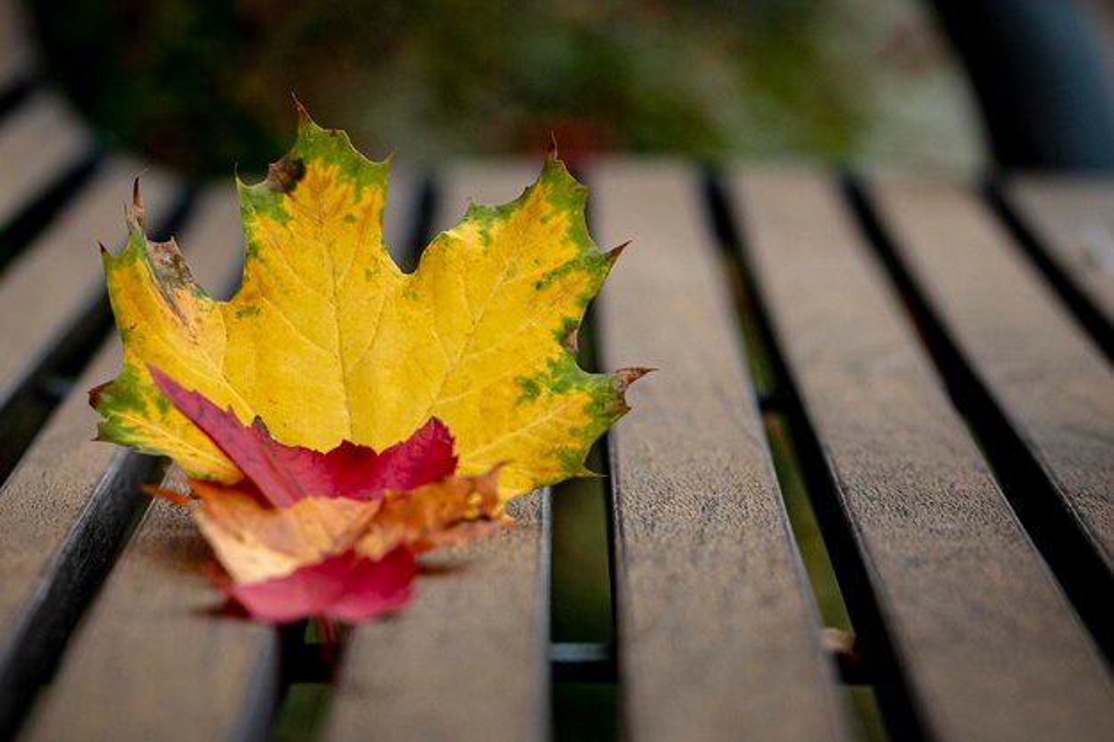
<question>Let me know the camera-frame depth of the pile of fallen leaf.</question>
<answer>53.7 cm</answer>
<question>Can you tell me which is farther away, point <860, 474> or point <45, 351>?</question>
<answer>Point <45, 351></answer>
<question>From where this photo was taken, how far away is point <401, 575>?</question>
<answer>49.0 cm</answer>
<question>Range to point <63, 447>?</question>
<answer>57.7 cm</answer>
